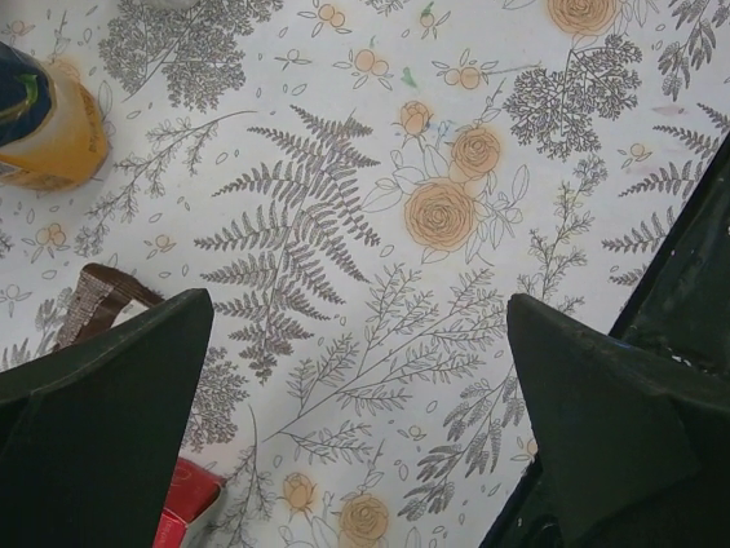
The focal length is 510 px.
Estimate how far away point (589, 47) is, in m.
0.29
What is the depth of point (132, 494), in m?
0.10
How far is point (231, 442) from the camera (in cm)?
28.4
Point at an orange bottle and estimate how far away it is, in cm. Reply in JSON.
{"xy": [23, 122], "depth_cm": 22.8}
